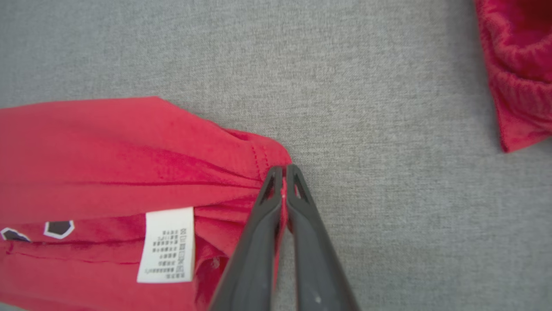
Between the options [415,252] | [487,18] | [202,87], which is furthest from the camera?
[202,87]

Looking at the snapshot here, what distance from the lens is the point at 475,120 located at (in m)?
0.10

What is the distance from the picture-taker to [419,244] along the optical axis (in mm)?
102

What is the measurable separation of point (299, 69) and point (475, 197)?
0.11 metres

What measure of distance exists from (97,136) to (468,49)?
0.20m

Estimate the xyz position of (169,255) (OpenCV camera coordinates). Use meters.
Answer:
(-0.049, 0.047, 0.096)

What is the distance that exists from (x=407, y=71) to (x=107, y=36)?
188 mm

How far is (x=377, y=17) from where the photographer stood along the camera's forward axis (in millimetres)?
110

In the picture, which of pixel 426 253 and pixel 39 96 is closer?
pixel 426 253

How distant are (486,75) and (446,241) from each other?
84 millimetres

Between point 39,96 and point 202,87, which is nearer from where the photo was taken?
point 202,87

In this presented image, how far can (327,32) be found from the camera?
114 mm

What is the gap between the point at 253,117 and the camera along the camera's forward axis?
0.12m

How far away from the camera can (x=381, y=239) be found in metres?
0.10

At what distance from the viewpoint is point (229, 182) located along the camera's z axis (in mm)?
108

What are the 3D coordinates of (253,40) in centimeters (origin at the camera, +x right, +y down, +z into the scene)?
(-1.2, -6.5, 12.0)

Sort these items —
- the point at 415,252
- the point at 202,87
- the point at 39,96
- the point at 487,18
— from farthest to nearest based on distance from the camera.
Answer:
the point at 39,96 → the point at 202,87 → the point at 415,252 → the point at 487,18

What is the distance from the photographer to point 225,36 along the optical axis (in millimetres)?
123

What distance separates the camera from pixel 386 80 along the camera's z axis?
0.352 ft

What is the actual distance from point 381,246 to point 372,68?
0.297 ft

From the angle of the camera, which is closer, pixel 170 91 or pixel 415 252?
pixel 415 252

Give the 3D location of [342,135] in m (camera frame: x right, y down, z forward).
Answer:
(0.034, -0.009, 0.109)

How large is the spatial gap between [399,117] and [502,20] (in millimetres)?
52
